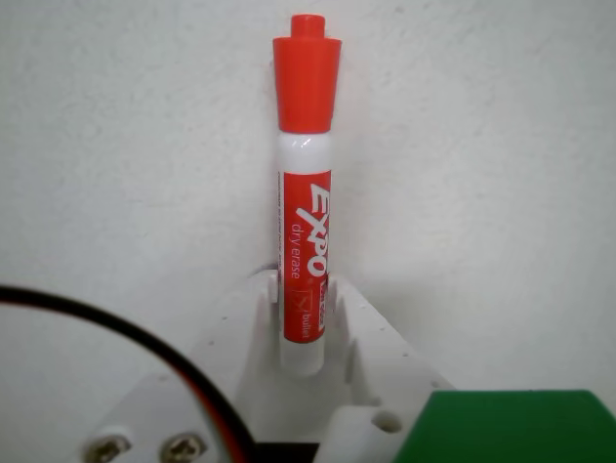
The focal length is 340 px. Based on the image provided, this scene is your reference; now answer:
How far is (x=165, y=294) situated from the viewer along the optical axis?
155 millimetres

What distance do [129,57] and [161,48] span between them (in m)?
0.012

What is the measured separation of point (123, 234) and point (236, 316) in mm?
70

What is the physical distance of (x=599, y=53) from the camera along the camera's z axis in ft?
0.370

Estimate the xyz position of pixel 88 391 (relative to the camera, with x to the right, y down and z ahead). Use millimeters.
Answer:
(-118, 86, 181)

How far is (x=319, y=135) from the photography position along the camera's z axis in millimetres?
113

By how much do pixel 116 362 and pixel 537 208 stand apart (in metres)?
0.208

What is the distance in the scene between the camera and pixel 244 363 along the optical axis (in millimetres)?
86

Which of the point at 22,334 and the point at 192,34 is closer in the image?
the point at 192,34

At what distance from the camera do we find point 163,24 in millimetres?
110

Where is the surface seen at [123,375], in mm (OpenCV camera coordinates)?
(-97, 76, 177)

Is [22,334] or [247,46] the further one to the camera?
[22,334]

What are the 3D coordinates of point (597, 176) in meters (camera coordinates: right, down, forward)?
(0.112, -0.021, 0.131)

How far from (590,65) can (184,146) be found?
0.145 m

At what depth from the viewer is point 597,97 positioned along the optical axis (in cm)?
11.9

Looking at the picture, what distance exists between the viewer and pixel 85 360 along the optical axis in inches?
6.77

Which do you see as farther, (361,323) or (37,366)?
(37,366)

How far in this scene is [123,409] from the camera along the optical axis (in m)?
0.070

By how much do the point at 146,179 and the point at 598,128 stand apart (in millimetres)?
170

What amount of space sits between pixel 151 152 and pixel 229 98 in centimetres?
3.7

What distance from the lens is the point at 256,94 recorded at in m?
0.120
